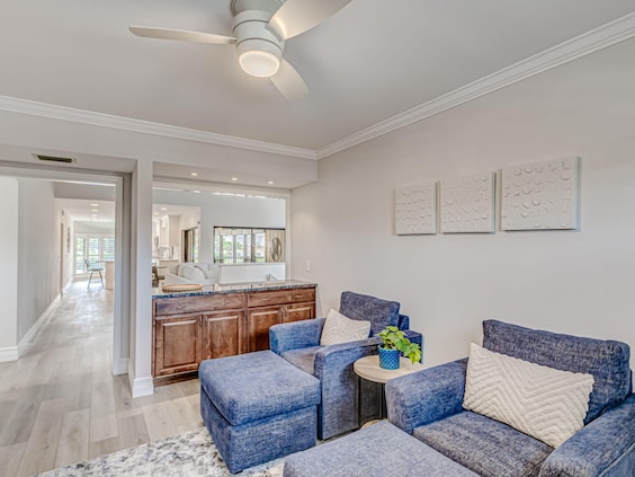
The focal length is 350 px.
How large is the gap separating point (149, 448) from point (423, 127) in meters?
3.07

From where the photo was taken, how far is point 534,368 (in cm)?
177

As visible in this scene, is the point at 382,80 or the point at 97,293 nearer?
the point at 382,80

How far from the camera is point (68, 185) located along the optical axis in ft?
21.8

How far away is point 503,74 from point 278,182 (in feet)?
8.63

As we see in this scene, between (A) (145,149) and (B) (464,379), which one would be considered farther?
(A) (145,149)

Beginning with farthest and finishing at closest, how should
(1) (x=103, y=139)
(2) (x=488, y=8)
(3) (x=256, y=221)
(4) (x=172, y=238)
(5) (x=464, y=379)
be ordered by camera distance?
(4) (x=172, y=238), (3) (x=256, y=221), (1) (x=103, y=139), (5) (x=464, y=379), (2) (x=488, y=8)

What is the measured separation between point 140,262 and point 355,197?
2.12m

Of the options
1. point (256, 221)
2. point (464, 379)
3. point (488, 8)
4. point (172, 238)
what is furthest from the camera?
point (172, 238)

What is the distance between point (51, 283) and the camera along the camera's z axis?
7.55 metres

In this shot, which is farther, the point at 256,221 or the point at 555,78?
the point at 256,221

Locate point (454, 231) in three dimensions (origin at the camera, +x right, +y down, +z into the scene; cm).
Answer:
(101, -5, 259)

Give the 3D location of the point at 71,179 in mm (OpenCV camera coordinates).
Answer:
(-2467, -589, 3580)

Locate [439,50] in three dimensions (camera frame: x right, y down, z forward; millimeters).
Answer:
(699, -1074, 2008)

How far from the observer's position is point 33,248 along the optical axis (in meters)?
5.41

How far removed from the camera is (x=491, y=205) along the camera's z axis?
2.35 metres

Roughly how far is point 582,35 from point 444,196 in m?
1.20

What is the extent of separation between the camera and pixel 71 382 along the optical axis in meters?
3.50

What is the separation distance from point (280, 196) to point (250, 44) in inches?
126

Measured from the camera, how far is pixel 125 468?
2.15 metres

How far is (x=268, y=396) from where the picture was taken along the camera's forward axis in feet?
6.95

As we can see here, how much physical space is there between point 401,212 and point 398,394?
1612mm

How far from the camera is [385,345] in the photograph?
236cm
